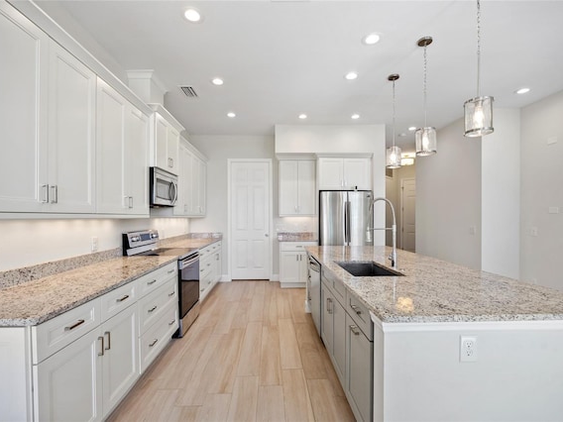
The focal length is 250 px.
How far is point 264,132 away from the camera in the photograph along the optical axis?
4.84 m

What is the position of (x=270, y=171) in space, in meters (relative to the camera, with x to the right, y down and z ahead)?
(-0.24, -0.81, 5.08)

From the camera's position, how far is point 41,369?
1074mm

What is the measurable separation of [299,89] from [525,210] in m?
3.84

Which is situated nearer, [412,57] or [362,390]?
[362,390]

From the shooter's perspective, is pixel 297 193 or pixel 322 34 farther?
pixel 297 193

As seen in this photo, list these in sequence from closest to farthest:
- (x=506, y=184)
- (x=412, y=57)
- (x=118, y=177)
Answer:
1. (x=118, y=177)
2. (x=412, y=57)
3. (x=506, y=184)

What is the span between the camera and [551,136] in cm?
338

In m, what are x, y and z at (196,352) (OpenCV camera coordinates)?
(-0.85, 1.41, 2.46)

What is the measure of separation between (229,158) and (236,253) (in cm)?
195

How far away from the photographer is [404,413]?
1127mm

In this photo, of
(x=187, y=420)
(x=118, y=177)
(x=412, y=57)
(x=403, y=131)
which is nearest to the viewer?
(x=187, y=420)

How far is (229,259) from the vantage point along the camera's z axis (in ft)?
16.4

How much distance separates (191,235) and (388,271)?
3918 millimetres

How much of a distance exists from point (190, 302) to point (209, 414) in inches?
54.8

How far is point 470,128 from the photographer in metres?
1.77

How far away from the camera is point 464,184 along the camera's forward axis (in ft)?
13.8

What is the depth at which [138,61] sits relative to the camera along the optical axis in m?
2.53

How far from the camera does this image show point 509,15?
6.46 ft

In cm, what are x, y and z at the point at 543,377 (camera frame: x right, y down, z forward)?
(118, 76, 113)

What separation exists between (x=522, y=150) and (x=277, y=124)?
3.85m

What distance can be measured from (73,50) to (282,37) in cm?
156
